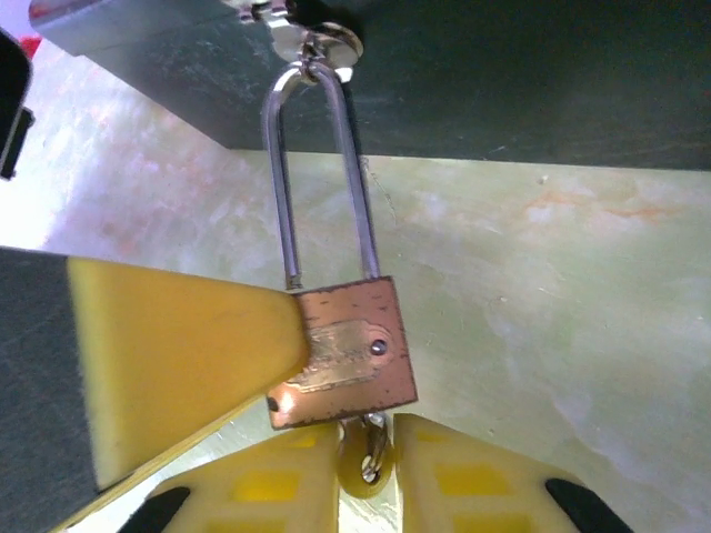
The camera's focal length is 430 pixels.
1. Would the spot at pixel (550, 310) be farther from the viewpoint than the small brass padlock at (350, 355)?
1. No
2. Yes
2.
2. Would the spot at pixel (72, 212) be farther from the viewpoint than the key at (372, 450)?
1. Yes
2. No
1.
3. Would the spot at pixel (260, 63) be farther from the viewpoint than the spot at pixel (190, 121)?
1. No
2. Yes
1.
